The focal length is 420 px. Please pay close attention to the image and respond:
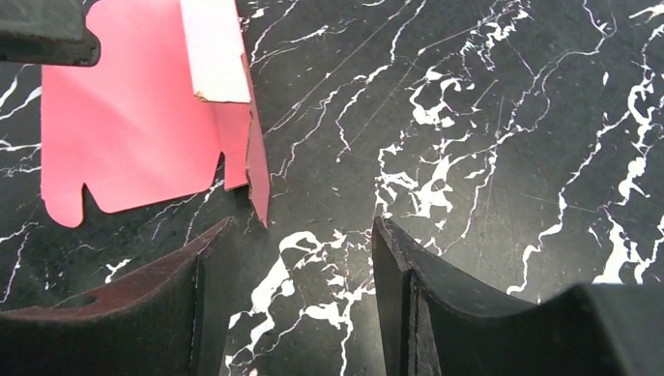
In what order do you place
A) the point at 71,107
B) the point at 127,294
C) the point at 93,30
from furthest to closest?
1. the point at 93,30
2. the point at 71,107
3. the point at 127,294

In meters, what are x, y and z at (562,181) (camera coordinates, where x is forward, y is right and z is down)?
(0.237, 0.131, -0.004)

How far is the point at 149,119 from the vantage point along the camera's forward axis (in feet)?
0.826

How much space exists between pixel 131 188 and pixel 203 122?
0.183 feet

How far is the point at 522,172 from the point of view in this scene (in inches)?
9.42

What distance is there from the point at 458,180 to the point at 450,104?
0.050 m

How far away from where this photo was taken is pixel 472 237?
0.226 metres

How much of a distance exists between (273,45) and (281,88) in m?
0.034

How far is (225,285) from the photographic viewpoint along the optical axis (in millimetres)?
120

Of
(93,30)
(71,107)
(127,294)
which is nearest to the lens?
(127,294)

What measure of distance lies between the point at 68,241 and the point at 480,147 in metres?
0.238

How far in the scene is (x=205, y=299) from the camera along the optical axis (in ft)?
0.323

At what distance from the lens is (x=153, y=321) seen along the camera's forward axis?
0.070 m

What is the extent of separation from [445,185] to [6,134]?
0.866 feet

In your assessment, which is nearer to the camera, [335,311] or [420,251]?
[420,251]

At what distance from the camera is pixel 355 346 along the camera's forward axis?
207mm

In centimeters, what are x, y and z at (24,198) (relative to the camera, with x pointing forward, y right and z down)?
(23.4, -17.5, 0.6)

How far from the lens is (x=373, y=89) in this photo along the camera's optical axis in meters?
0.259

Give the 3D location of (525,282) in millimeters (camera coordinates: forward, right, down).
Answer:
(217, 100, 49)

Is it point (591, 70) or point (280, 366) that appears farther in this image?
point (591, 70)

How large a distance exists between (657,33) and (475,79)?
131 millimetres

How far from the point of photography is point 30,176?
0.784 feet

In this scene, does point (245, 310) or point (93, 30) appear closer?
point (245, 310)
